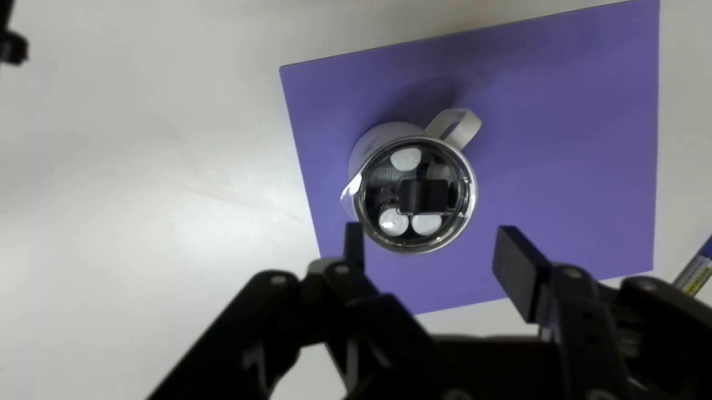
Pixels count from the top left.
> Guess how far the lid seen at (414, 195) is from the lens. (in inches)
It's 11.4 in away.
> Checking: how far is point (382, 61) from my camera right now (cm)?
34.7 cm from the camera.
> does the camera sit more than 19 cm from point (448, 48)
Yep.
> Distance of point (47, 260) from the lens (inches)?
Its depth is about 15.0 in.
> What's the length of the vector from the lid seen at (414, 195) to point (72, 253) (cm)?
Roughly 32.4 cm in a straight line.
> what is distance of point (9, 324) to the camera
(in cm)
Depth: 39.7 cm.
